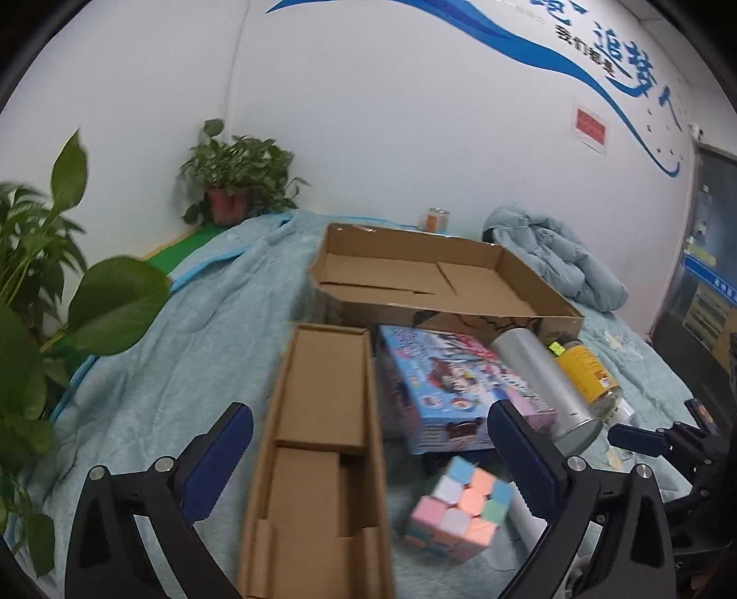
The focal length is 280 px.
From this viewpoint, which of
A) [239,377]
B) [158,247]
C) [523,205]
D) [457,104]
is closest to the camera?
[239,377]

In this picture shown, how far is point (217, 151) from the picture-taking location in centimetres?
69.7

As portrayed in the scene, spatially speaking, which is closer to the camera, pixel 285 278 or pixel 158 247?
pixel 285 278

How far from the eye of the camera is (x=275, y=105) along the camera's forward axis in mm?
819

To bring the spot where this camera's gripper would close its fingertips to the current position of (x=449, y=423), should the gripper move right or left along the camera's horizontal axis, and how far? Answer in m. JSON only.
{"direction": "right", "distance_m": 0.056}

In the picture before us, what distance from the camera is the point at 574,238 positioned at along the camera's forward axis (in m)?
0.687

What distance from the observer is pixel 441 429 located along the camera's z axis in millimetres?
180

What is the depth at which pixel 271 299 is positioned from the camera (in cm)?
41.8

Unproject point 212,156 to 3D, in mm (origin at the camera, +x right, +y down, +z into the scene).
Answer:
(-497, -516, 694)

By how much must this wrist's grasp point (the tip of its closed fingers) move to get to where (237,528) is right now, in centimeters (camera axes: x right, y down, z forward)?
(-9.8, 12.2, 2.3)

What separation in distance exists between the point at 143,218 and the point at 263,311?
554 mm

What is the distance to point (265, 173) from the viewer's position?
746 mm

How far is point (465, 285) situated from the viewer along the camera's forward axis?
563 millimetres

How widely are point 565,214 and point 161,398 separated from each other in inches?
62.69

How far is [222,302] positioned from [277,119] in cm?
88.1

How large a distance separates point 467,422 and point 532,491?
123mm

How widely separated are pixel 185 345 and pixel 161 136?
673mm

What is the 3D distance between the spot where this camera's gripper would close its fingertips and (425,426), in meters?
0.071

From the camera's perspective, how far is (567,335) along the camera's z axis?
0.379 m

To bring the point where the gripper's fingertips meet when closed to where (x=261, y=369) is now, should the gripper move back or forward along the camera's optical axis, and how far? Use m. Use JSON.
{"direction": "forward", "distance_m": 0.153}

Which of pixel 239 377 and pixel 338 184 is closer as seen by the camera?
pixel 239 377

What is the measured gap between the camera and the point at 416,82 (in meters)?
0.809

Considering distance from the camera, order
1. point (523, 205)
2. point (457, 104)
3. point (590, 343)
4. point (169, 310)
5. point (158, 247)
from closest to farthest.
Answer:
1. point (169, 310)
2. point (590, 343)
3. point (158, 247)
4. point (457, 104)
5. point (523, 205)

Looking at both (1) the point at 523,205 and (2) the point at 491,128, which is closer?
(2) the point at 491,128

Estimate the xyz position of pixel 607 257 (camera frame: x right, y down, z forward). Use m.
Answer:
(1.419, -0.365, 1.212)

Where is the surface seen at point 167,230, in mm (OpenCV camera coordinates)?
(-620, -275, 684)

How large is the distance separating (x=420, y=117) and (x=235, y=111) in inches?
28.75
